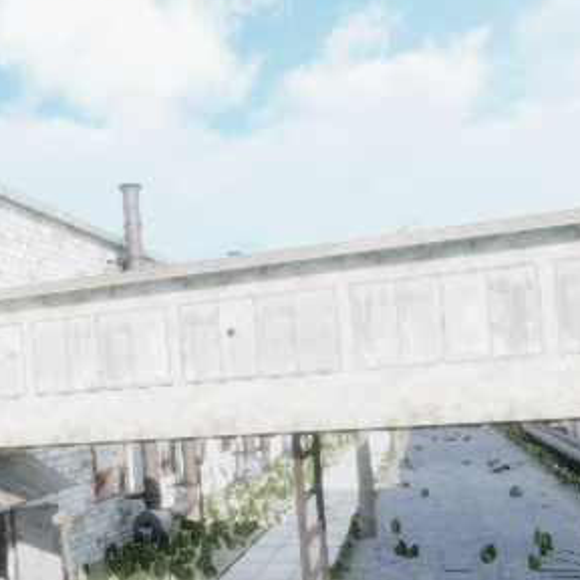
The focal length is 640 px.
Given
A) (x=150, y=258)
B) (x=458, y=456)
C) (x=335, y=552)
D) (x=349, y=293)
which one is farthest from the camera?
(x=458, y=456)

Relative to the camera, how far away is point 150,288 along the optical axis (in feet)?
40.1

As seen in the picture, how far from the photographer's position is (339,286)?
11531 millimetres

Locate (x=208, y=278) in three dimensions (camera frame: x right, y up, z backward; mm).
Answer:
(-1569, 144, -12026)

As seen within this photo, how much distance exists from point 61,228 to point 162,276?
10.0 m

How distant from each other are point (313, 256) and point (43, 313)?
5.57 metres

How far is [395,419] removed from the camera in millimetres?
11043

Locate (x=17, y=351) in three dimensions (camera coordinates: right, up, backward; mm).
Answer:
(-7647, -1736, -17170)

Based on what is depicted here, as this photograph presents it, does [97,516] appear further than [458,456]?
No

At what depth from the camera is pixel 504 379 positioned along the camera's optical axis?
1081 cm

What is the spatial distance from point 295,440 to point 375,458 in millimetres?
32244

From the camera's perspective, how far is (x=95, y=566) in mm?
18875

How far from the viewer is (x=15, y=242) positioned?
58.7 feet

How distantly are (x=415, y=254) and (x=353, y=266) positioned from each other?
104 cm

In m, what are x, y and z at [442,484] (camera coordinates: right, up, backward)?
(7.19, -9.49, -30.94)

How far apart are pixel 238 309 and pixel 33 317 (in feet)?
15.9

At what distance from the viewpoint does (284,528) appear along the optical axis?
23041mm

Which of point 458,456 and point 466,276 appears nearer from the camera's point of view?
point 466,276

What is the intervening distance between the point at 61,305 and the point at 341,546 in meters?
11.5

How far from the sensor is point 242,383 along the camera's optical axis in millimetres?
11645

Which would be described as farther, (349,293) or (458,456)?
(458,456)

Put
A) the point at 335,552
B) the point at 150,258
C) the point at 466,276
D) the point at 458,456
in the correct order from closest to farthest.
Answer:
the point at 466,276 < the point at 335,552 < the point at 150,258 < the point at 458,456

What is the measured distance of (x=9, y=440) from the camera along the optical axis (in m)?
12.4
